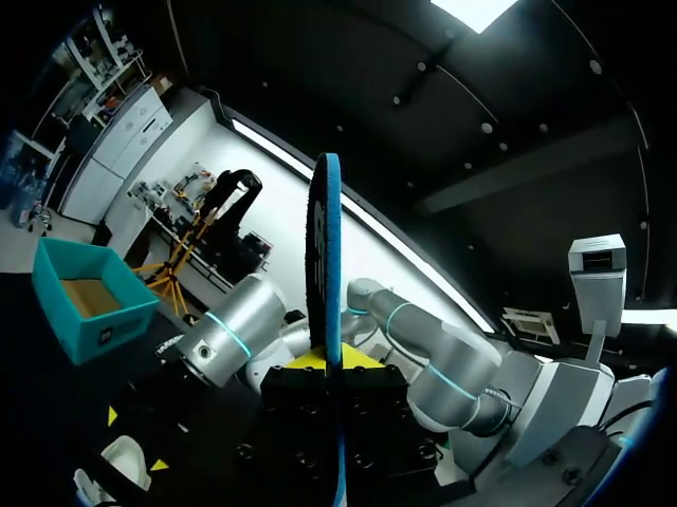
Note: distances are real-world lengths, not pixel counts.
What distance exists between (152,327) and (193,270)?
2.54 meters

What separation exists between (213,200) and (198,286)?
4.572 ft

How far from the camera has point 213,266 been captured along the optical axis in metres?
2.38

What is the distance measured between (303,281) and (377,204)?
151.5cm

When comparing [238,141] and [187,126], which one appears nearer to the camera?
[187,126]

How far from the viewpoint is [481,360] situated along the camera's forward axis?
282 mm

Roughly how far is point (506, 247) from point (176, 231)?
14.827 feet

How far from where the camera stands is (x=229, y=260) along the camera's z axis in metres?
2.46

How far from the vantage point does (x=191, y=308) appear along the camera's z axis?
2.56 metres

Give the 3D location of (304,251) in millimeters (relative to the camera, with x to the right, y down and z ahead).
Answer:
(-458, -97, 3144)

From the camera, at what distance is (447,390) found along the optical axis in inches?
11.03

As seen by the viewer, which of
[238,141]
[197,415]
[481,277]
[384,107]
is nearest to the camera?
[197,415]

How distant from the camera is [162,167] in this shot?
2.35 metres

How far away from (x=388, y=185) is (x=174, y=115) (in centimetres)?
345.8

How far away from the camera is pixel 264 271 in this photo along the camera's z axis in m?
2.95

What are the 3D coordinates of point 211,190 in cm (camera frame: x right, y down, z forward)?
(-132.4, -72.0, 201.8)

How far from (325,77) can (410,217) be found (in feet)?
7.65

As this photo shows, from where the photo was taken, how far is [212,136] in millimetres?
2877

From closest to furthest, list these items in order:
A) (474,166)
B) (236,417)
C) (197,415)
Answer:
1. (197,415)
2. (236,417)
3. (474,166)

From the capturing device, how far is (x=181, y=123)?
2.13 m

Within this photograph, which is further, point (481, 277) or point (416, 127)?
point (481, 277)

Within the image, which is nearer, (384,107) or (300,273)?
(384,107)

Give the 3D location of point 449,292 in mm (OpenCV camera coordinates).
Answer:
(1892, 560, 3402)
